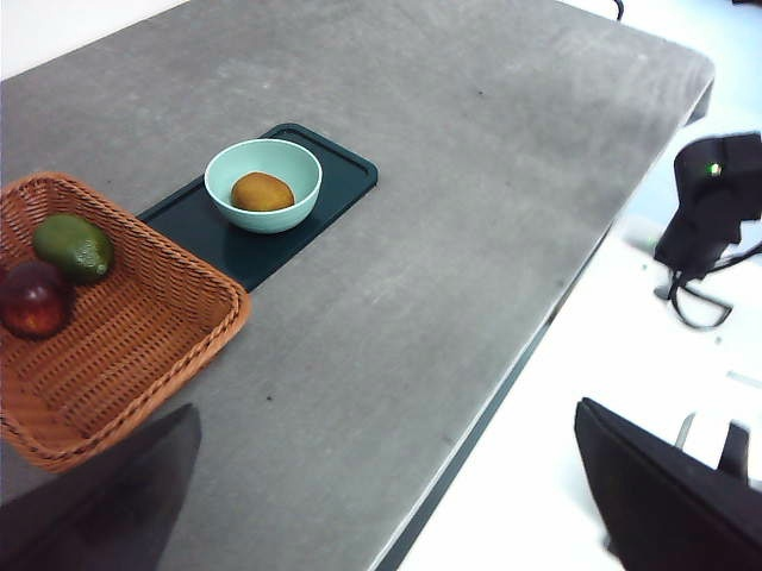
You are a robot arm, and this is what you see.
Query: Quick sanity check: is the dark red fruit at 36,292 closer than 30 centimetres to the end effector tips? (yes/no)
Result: no
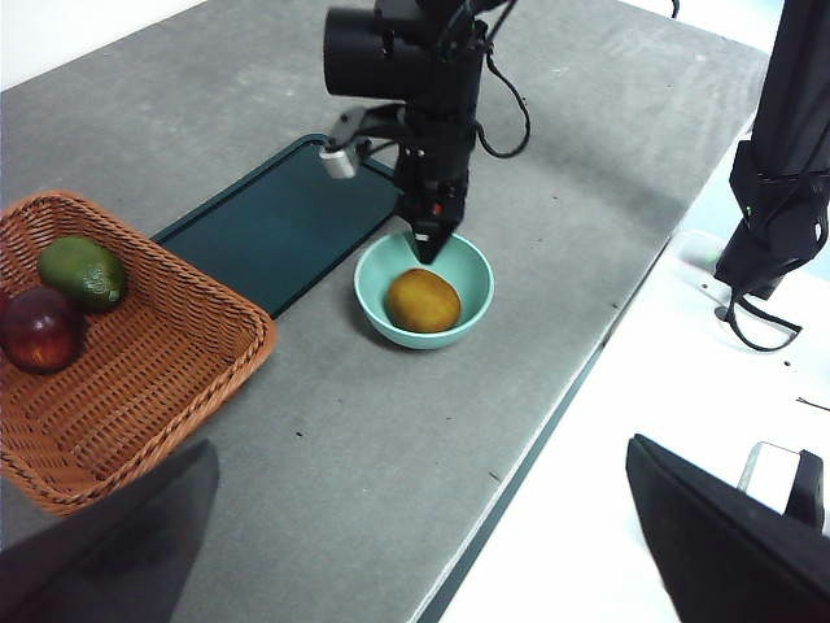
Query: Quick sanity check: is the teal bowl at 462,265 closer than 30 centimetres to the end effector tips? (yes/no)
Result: no
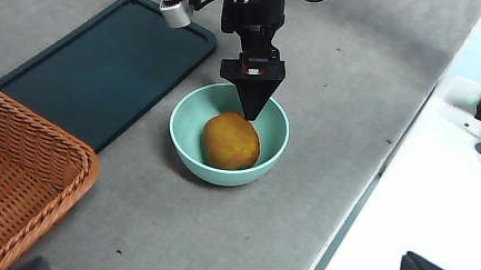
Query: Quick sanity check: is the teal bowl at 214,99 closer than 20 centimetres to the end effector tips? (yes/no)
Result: no
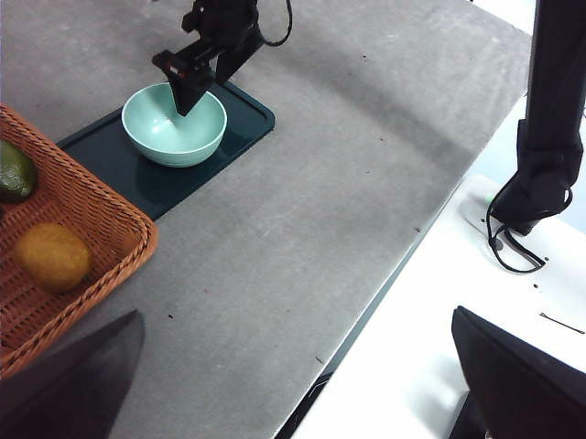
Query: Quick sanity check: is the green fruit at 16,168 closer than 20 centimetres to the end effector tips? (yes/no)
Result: no
